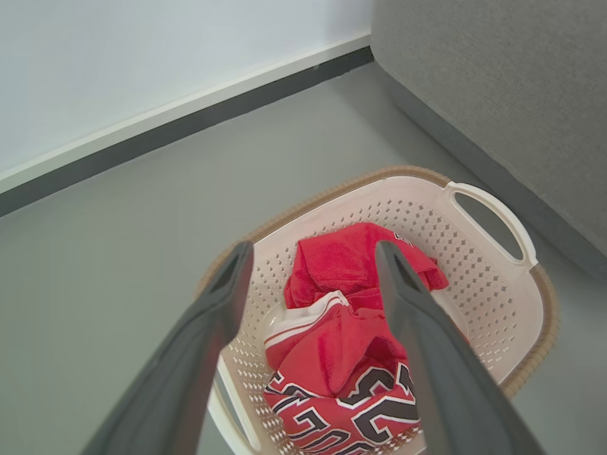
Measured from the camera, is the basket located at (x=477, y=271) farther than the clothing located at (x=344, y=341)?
Yes
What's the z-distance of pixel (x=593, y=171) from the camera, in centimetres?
29 cm
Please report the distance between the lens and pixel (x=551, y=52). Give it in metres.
0.28 m
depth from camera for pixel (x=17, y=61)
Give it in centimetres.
39 cm
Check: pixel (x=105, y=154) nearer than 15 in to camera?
No
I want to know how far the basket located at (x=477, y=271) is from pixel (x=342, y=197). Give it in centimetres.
18 cm
